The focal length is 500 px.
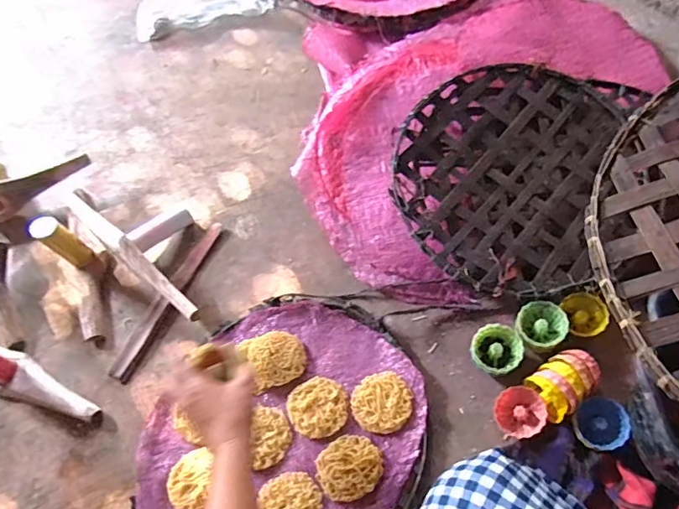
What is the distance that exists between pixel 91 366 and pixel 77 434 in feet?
0.312

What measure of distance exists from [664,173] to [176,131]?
77.7 cm

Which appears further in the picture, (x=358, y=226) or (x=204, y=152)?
(x=204, y=152)

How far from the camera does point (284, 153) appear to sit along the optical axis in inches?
33.95

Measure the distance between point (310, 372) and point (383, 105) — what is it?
0.432 m

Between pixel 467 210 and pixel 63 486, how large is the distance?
63.4 centimetres

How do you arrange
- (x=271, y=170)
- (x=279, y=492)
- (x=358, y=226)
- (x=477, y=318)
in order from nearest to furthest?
(x=279, y=492) → (x=477, y=318) → (x=358, y=226) → (x=271, y=170)

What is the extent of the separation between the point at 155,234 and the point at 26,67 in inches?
21.80

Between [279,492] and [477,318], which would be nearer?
[279,492]

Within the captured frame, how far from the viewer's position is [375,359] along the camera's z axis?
656 millimetres

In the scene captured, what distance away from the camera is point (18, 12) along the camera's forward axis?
1163 mm

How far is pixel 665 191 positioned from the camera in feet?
1.164

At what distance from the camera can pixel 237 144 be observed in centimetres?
88.9

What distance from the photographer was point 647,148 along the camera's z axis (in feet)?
1.268

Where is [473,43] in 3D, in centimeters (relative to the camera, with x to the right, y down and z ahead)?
(22.4, -34.3, 83.0)

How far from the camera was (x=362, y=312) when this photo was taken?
2.227 ft

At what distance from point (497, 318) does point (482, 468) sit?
242 millimetres

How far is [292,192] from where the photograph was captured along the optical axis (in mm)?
822

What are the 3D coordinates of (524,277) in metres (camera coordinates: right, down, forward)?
(0.253, 0.030, 0.647)

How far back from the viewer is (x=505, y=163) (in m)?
0.702

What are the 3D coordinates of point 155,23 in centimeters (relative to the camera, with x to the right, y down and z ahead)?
(-34.0, -43.3, 105.2)

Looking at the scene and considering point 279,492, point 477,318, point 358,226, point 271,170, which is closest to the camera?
point 279,492

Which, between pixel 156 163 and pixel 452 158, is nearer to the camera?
pixel 452 158
